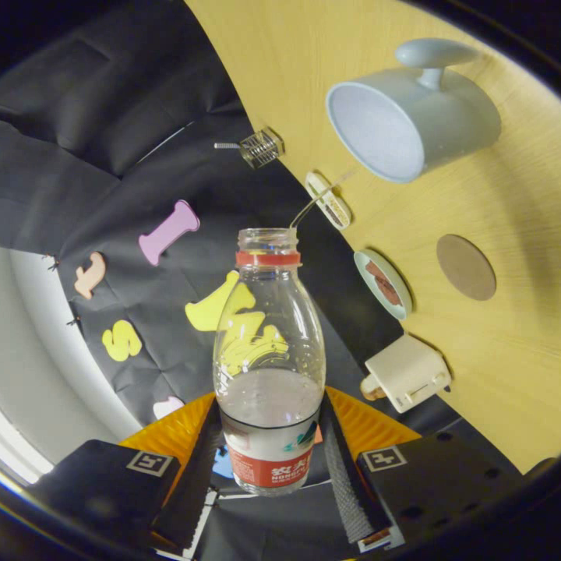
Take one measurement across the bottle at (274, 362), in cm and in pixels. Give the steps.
True size ≈ 5.1 cm
Endpoints: (213, 362), (325, 362)
Size in pixels = 325 - 213 = 112 px
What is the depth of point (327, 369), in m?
0.793
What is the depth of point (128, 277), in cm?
104.7
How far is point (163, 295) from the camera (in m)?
0.996
